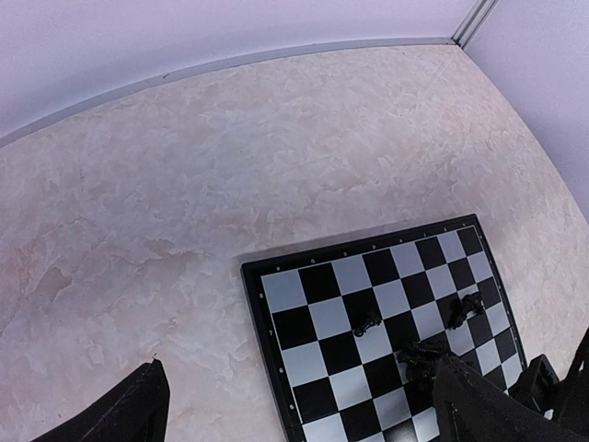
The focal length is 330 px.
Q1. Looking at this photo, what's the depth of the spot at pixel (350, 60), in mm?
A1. The range from the camera to the spot at pixel (350, 60) is 445mm.

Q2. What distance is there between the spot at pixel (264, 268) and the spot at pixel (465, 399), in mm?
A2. Going straight from the spot at pixel (264, 268) to the spot at pixel (465, 399) covers 215mm.

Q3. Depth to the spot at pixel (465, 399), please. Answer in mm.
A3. From the viewpoint of this photo, the spot at pixel (465, 399) is 72mm away.

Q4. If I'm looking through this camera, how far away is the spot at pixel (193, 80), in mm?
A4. In this image, the depth of the spot at pixel (193, 80) is roughly 363mm.

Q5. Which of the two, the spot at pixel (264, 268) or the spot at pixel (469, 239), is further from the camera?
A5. Depth comparison of the spot at pixel (264, 268) and the spot at pixel (469, 239): the farther is the spot at pixel (469, 239).

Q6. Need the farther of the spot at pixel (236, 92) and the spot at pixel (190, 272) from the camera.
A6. Out of the spot at pixel (236, 92) and the spot at pixel (190, 272), the one further from the camera is the spot at pixel (236, 92).

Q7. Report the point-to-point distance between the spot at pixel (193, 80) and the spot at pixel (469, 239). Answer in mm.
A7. The direct distance between the spot at pixel (193, 80) and the spot at pixel (469, 239) works out to 380mm.

